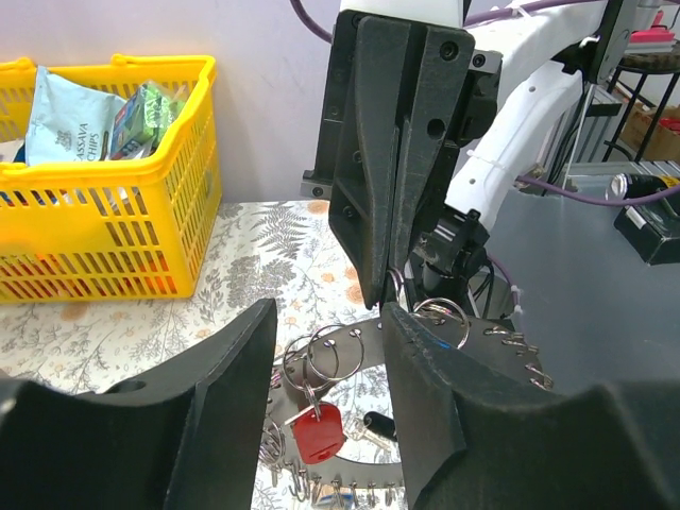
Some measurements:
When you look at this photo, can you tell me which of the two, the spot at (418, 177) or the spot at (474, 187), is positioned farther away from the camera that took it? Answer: The spot at (474, 187)
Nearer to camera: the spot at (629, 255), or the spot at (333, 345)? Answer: The spot at (333, 345)
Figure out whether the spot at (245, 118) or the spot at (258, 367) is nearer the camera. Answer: The spot at (258, 367)
